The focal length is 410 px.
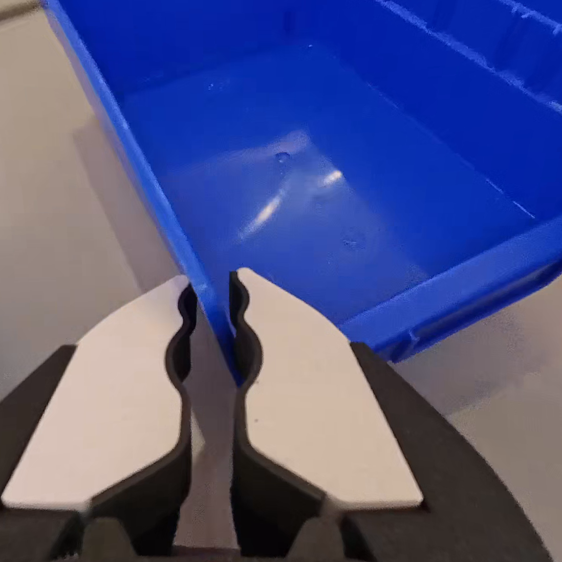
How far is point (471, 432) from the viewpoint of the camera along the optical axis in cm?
21.0

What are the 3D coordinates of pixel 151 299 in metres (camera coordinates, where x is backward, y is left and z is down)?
(-0.106, 0.035, 0.005)

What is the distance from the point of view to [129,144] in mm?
140

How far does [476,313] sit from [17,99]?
35.8 cm

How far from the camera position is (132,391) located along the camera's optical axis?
0.252 feet

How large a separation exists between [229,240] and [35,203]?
14.2 cm

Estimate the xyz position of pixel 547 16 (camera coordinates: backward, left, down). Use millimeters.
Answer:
(-217, -117, -119)

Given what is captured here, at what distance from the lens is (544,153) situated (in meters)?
0.235

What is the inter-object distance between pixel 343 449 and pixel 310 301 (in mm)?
148

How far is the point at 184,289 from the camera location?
11.1 centimetres

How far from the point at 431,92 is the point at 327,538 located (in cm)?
27.7

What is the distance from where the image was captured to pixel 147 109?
297 millimetres

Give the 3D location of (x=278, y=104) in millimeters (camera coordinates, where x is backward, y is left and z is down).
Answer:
(-304, 6, -123)

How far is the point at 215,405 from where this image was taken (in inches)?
7.98

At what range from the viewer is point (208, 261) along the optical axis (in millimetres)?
227

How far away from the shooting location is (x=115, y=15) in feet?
0.897
